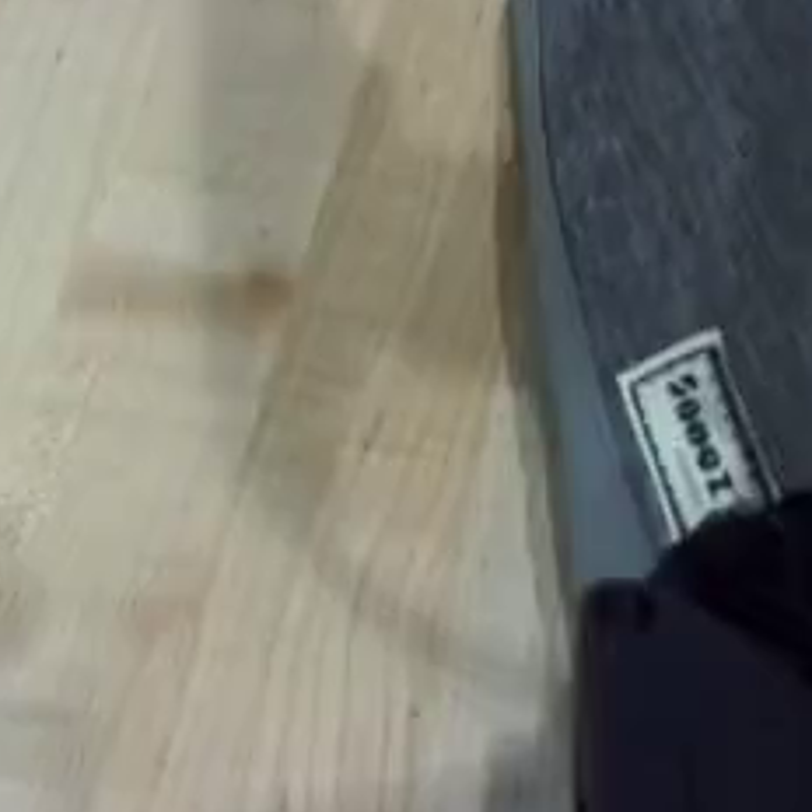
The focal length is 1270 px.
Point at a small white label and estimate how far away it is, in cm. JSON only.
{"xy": [687, 418], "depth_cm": 21.9}
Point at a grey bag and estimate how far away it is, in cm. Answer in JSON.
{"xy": [775, 365], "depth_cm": 21.1}
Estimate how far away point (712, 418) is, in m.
0.216
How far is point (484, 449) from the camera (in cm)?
26.1
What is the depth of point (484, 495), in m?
0.256
